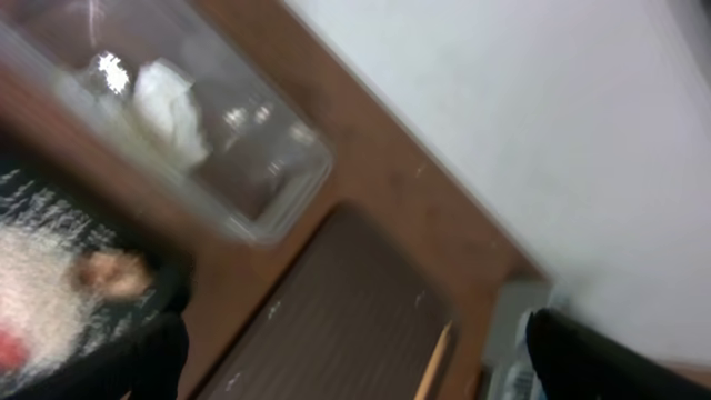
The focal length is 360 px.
1. Which one is closer to the lens, the spot at column 560, row 145 or the spot at column 462, row 179, in this image?
(1) the spot at column 462, row 179
(2) the spot at column 560, row 145
2
2. Please compare the spot at column 384, row 133 and the spot at column 177, row 262 and say which is nearer to the camera.
(1) the spot at column 177, row 262
(2) the spot at column 384, row 133
1
3. Which sits further from the lens, the spot at column 130, row 325 or the spot at column 596, row 268?
(1) the spot at column 130, row 325
(2) the spot at column 596, row 268
2
4. So how far away from us is the spot at column 326, row 258 in this picture?
(1) 19.3 in
(2) 36.9 in
1
5. What is the distance between the spot at column 596, row 268 and the spot at column 560, row 145, measured point to point?
(1) 14.1 in
(2) 10.0 in
1
